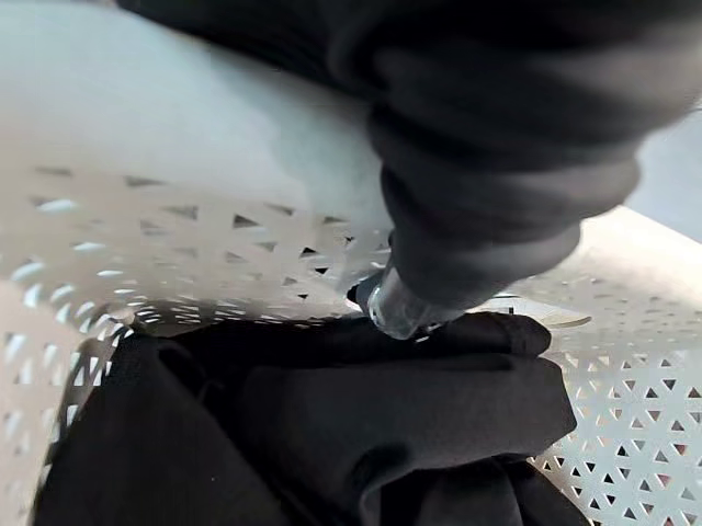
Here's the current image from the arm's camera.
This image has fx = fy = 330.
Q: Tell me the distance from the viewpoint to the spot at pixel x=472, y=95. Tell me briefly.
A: 4.1 centimeters from the camera.
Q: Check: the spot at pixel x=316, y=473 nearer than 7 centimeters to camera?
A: No.
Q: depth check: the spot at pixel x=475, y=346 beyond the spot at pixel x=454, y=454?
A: Yes.
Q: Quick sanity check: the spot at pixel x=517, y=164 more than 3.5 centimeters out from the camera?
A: Yes.
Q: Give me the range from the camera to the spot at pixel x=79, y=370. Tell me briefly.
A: Depth: 11.2 centimeters.
